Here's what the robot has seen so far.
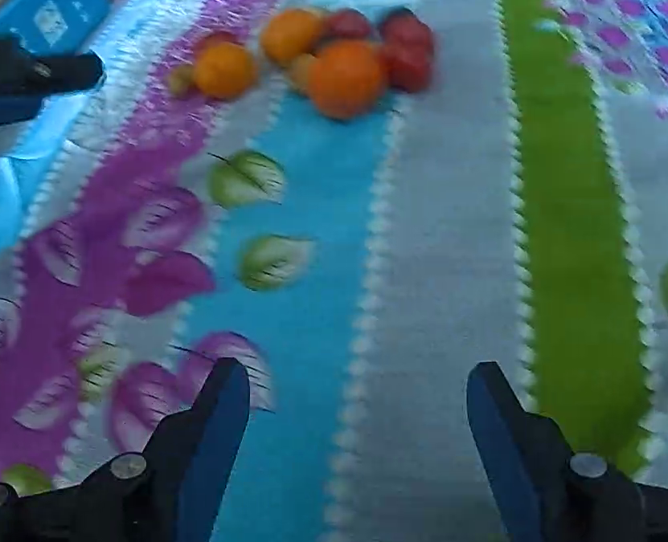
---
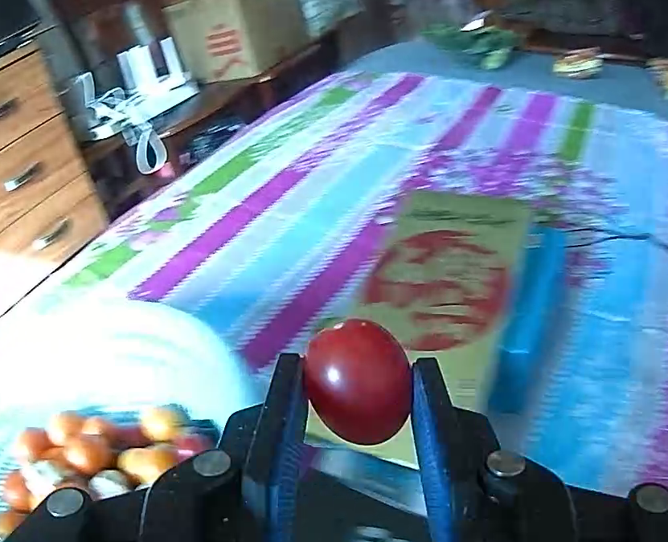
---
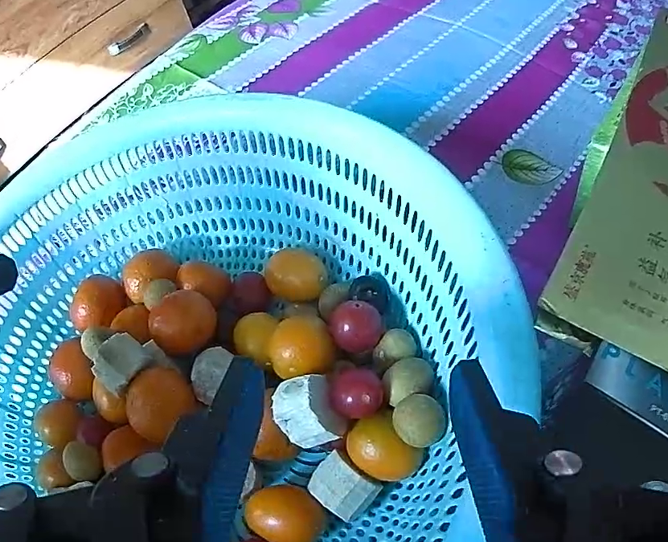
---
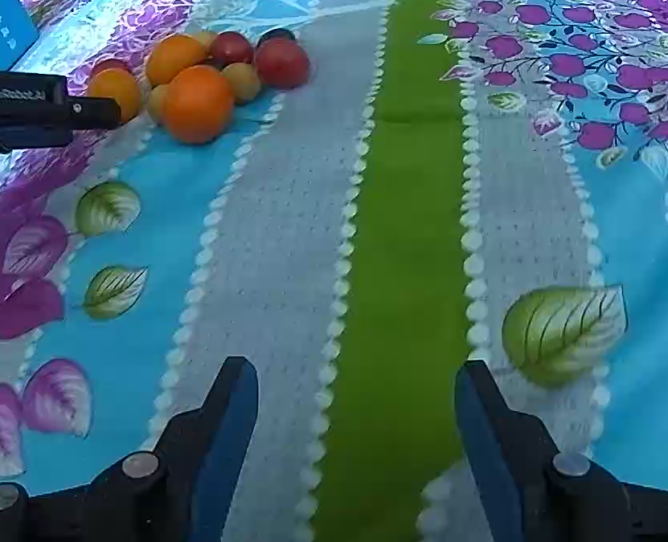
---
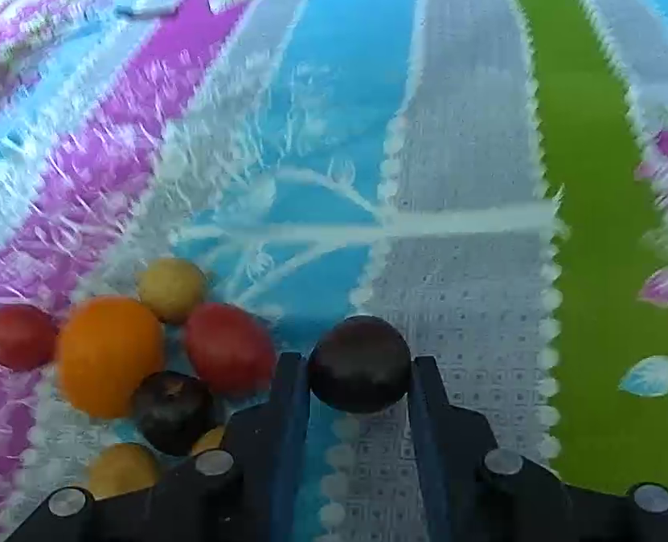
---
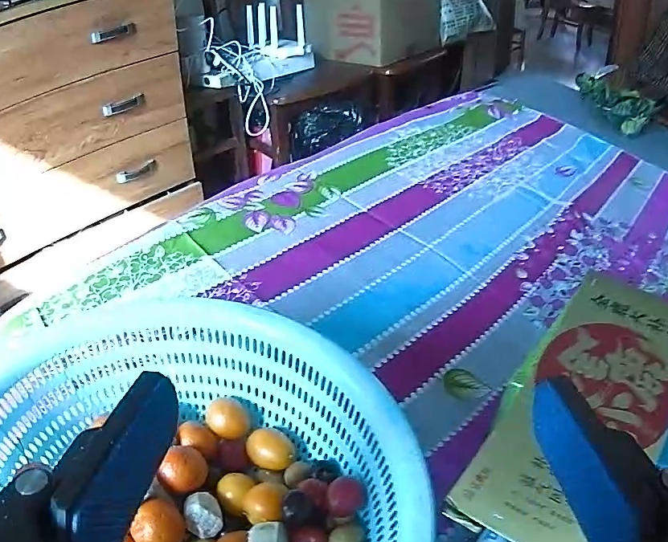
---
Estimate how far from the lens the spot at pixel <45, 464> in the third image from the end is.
Depth: 15.6 centimetres.
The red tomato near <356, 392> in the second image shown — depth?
10.9 centimetres, roughly.
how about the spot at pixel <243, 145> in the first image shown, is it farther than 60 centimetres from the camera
No
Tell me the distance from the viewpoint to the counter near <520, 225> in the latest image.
Close to 67.5 centimetres.
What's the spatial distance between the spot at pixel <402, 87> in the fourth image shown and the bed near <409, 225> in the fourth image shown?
I get 9.3 centimetres.
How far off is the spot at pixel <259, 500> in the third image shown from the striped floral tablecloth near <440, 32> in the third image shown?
It's about 46.5 centimetres.
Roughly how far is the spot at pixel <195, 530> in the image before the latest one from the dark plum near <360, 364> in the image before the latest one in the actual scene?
6.0 centimetres or so.
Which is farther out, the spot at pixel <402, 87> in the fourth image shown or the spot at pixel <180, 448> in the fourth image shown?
The spot at pixel <402, 87> in the fourth image shown.
